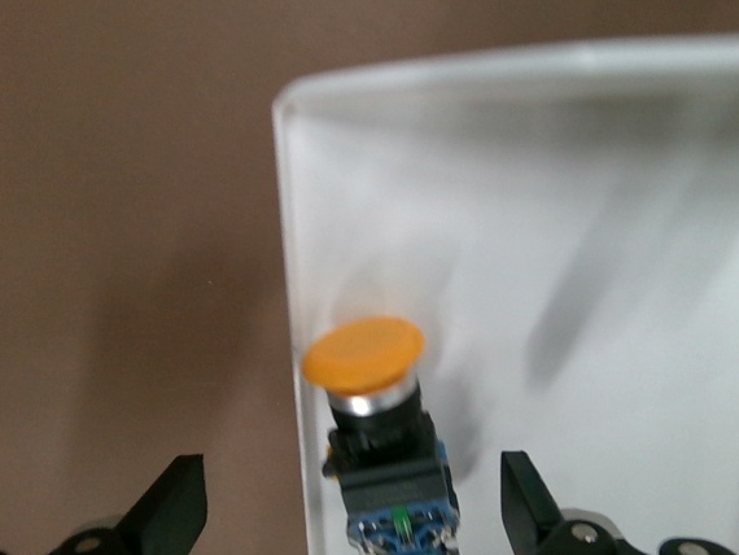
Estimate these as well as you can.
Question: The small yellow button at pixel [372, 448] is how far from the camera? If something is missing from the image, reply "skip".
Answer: Approx. 25.1 centimeters.

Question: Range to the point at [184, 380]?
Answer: Approx. 42.3 centimeters.

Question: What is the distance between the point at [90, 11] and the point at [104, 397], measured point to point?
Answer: Approx. 29.8 centimeters.

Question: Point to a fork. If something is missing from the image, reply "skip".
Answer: skip

